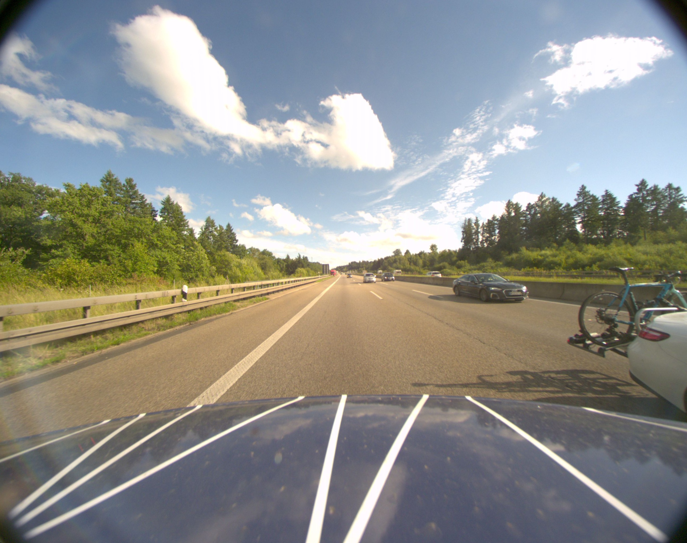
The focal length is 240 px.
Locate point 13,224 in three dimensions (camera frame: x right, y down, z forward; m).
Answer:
(-54.92, -8.15, 39.94)

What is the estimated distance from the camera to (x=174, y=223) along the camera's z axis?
70796 mm

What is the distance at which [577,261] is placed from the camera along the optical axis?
201 ft

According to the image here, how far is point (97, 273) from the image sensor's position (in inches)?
630

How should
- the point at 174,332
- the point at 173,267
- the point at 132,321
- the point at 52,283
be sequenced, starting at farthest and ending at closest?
the point at 173,267 → the point at 52,283 → the point at 174,332 → the point at 132,321

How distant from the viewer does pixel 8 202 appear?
39.9m

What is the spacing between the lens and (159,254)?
1568 inches

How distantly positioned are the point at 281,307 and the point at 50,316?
8116 millimetres

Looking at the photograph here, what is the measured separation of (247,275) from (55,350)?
40953 mm

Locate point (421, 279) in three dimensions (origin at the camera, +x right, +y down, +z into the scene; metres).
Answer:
(10.63, 0.72, 33.31)

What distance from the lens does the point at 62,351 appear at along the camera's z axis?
5.06 m

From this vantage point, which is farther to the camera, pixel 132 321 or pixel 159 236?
pixel 159 236

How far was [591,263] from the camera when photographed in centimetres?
5972

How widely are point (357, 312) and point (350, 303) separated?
3.26 meters

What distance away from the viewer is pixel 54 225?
38018 millimetres

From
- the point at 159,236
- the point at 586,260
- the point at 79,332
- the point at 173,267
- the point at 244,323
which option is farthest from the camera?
the point at 586,260

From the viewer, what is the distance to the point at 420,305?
11.9 metres

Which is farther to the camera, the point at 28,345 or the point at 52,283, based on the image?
the point at 52,283

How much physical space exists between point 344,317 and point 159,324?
589 centimetres

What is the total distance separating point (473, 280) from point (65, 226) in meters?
56.5

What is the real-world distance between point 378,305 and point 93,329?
10.1 meters

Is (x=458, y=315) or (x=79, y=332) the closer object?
(x=79, y=332)

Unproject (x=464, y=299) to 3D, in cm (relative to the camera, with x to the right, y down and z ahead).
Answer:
(663, 141, 1338)
